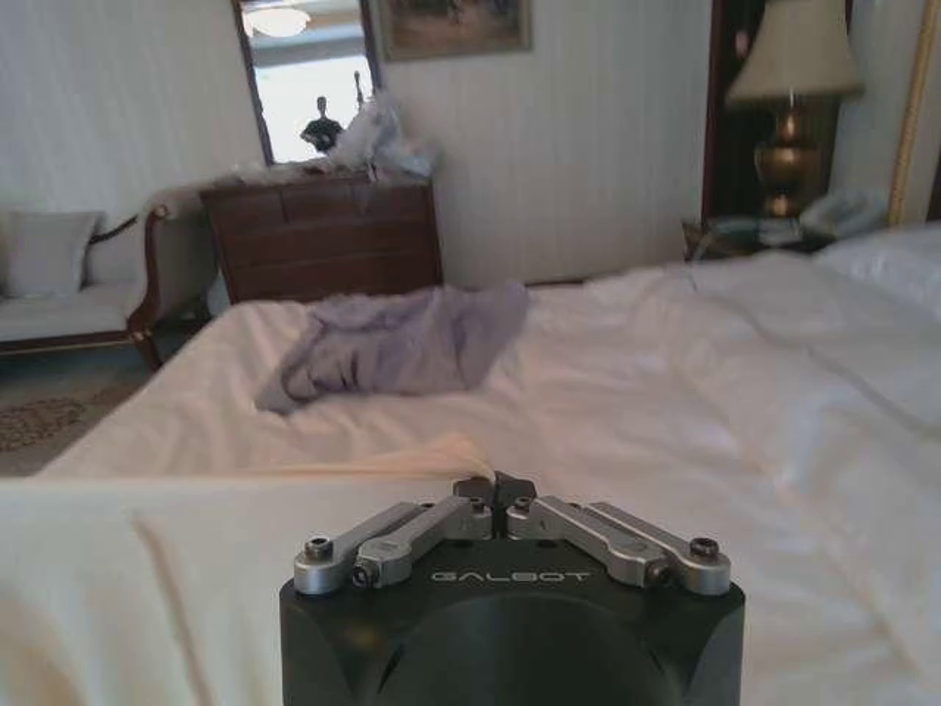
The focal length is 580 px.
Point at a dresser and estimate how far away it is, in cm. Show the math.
Location: (312, 239)
Edge pixels: (216, 246), (436, 228)
Apparent size = √((436 - 216)² + (246 - 228)²) = 221 px
True size ≈ 112.8 cm
Depth = focal length × true size / apparent size = 580 × 112.8 / 221 = 296.0 cm
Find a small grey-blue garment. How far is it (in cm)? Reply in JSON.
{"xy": [430, 341], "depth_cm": 109.2}
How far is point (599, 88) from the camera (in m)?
3.150
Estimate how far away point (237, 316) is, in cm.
151.9
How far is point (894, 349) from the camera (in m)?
0.850
